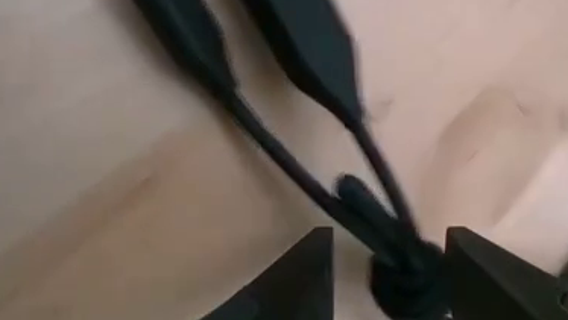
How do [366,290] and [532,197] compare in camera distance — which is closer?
[366,290]

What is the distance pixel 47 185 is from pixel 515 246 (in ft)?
0.516

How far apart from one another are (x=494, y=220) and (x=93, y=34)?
13.8 centimetres

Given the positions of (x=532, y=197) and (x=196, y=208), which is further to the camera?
(x=532, y=197)

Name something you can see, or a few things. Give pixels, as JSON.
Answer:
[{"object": "black twin-plug USB cable", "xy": [299, 17]}]

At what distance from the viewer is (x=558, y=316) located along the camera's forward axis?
6.2 centimetres

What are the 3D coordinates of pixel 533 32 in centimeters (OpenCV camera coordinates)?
(8.7, -4.5, 16.2)

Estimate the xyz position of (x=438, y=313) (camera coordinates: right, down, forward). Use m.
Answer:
(0.040, 0.040, 0.122)

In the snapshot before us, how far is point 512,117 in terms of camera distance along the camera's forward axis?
0.529ft

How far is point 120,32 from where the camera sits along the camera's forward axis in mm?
86

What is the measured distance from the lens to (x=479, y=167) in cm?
15.4

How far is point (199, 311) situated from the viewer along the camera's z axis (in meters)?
0.102

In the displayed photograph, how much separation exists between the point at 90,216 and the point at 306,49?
48mm

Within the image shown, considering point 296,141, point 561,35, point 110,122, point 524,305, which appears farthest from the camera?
point 561,35

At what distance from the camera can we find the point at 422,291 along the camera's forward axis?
0.118 metres

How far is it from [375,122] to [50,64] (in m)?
0.073

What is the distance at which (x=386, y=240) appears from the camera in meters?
0.111

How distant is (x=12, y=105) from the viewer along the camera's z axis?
7.9 centimetres
